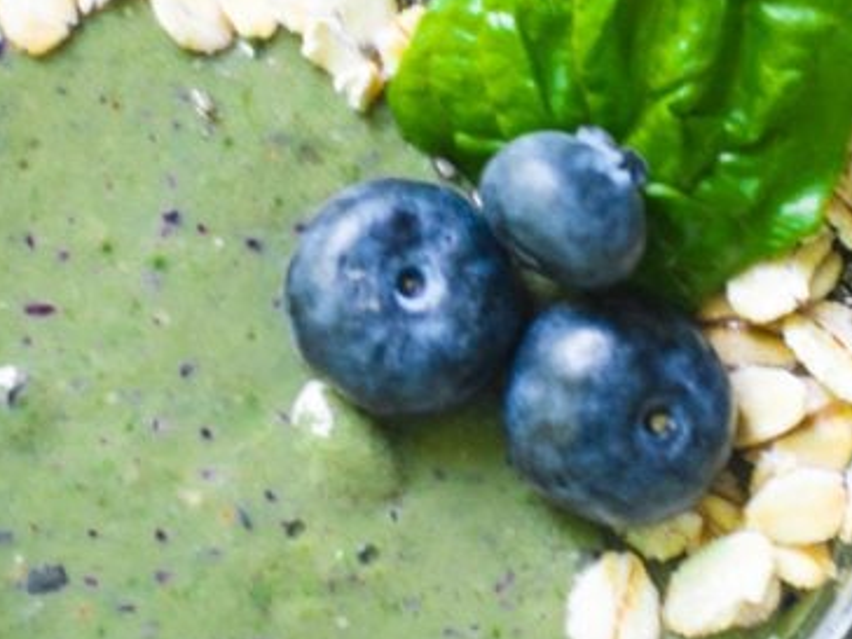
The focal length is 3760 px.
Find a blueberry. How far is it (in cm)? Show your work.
Location: (403, 298)
Endpoints: (326, 202), (476, 389)
Size in pixels = sqrt((476 - 326)**2 + (389 - 202)**2) = 240 px
Physical size ~ 1.6 cm
Distance from the camera = focal length * physical size / size in pixels = 3760 * 1.6 / 240 = 25.1 cm
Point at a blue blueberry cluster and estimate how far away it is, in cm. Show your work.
Location: (476, 324)
Endpoints: (324, 209), (726, 443)
Size in pixels = sqrt((726 - 324)**2 + (443 - 209)**2) = 465 px
Physical size ~ 3.2 cm
Distance from the camera = focal length * physical size / size in pixels = 3760 * 3.2 / 465 = 25.9 cm
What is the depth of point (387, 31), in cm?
27.0
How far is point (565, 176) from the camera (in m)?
0.25
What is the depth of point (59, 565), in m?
0.27
